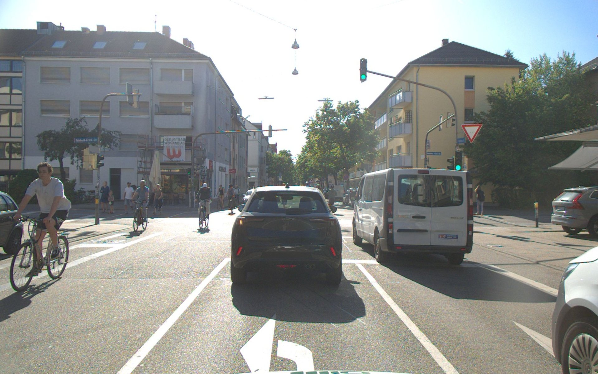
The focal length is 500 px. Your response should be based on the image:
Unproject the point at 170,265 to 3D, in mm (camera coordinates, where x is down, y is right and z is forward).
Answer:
(1526, -2621, 9898)

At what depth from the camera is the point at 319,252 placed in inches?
295

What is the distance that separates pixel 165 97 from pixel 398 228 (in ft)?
126

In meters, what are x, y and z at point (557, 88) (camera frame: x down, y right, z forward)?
(-8.17, 22.69, 45.02)

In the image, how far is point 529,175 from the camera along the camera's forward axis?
37542 mm

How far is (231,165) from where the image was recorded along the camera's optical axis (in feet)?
209

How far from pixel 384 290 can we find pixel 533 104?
33773mm

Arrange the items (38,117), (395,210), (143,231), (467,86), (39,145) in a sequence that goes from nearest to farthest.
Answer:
(395,210)
(143,231)
(39,145)
(38,117)
(467,86)

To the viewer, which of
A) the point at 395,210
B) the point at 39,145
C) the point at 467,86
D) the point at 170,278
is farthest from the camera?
the point at 467,86

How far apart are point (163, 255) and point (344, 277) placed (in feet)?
17.2

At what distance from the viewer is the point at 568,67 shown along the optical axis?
4589cm

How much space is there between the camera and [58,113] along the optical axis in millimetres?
44647

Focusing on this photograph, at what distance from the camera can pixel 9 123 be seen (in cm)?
4618

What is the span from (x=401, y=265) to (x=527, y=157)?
35.7 metres

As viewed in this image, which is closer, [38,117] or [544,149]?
[544,149]

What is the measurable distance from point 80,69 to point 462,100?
34.2 meters

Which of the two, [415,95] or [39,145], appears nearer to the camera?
[39,145]

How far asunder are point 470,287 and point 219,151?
4656 centimetres

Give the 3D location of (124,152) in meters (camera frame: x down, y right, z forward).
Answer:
(-2.65, -15.90, 44.48)

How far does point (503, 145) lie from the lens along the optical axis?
38270 millimetres

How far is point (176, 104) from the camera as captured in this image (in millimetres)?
44881

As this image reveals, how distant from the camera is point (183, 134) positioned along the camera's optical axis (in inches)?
1758

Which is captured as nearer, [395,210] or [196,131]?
[395,210]
